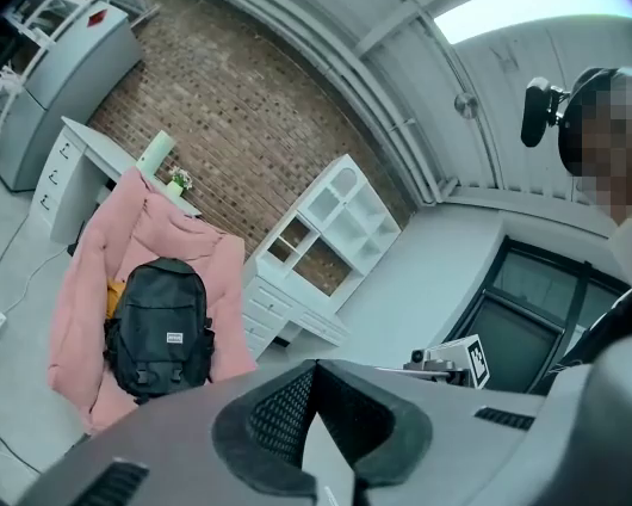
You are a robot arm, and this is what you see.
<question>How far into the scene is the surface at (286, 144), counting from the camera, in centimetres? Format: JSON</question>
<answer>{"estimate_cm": 153.0}</answer>
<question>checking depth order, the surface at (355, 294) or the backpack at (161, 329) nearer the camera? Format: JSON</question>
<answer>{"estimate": "backpack at (161, 329)"}</answer>
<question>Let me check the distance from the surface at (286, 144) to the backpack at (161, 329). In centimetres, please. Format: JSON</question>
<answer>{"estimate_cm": 166.5}</answer>
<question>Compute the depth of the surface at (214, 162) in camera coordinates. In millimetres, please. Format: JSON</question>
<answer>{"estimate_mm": 1350}</answer>
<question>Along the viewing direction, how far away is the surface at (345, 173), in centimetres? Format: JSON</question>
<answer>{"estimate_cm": 148.4}</answer>
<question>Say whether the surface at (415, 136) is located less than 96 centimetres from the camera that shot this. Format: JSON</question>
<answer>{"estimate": false}</answer>
